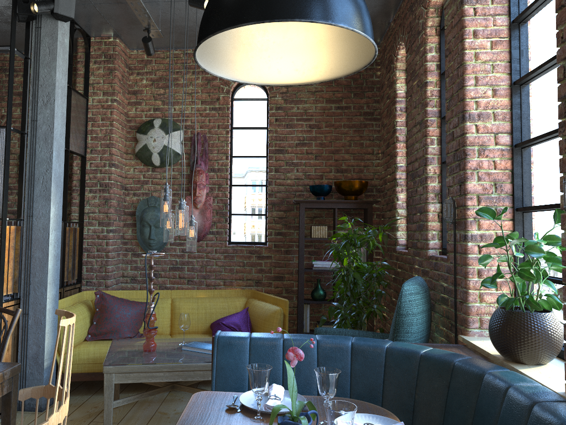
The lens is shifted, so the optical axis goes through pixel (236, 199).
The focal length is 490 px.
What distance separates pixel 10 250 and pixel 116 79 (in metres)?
2.13

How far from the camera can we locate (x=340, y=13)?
3.95 ft

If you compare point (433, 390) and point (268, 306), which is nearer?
point (433, 390)

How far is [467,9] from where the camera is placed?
2703 millimetres

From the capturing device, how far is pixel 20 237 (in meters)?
3.69

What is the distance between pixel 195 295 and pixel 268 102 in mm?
2144

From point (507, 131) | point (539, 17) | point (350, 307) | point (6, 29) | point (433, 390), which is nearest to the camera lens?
point (433, 390)

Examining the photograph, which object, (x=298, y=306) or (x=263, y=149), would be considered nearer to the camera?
(x=298, y=306)

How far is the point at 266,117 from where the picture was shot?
5259 mm

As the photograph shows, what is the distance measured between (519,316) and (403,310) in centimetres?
68

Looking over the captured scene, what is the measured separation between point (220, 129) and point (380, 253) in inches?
82.0

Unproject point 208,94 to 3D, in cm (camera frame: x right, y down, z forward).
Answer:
(-30, -112, 521)

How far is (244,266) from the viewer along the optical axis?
5.05 metres

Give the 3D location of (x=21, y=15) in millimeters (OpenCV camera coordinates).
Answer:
(-1638, -1399, 3704)

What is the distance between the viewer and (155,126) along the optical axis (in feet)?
16.7

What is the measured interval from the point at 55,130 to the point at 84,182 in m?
1.18

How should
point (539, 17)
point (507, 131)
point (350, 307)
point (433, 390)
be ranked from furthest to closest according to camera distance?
1. point (350, 307)
2. point (507, 131)
3. point (539, 17)
4. point (433, 390)

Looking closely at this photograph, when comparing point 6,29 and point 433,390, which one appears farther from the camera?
point 6,29

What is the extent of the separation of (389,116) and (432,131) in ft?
3.90

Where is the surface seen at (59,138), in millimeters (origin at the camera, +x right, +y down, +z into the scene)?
(-1396, -487, 3842)

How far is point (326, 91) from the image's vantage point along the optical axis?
5.09 m

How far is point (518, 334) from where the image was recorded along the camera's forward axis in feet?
6.62

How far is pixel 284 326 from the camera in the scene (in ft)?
14.2
